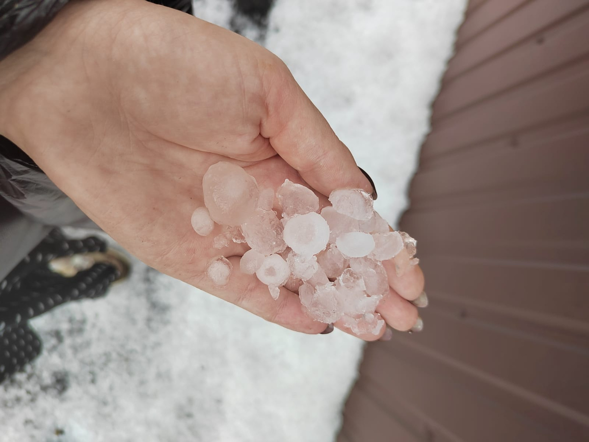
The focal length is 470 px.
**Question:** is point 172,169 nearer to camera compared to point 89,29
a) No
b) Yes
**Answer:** a)

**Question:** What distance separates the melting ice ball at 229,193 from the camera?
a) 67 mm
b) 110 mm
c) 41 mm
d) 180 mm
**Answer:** d)

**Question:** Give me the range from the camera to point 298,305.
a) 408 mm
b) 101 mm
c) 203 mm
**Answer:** c)

